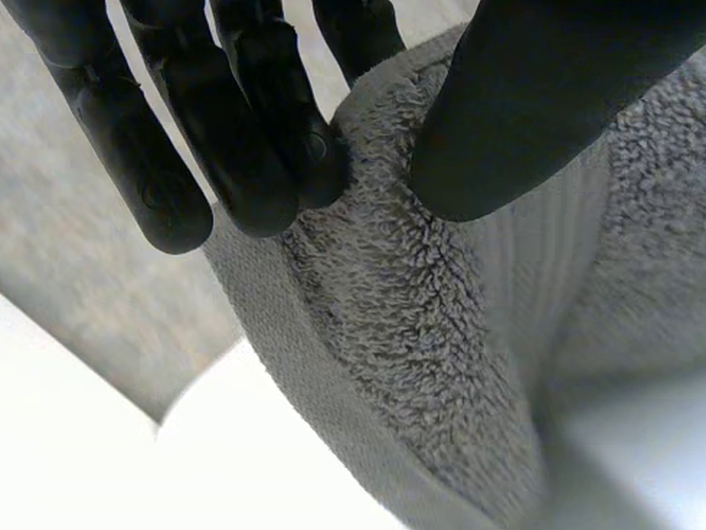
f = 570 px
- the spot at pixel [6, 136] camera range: 54.5 cm.
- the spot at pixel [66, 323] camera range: 61.5 cm.
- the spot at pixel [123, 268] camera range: 61.2 cm.
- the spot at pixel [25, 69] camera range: 53.2 cm.
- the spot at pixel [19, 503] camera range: 42.2 cm.
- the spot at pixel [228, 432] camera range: 50.6 cm.
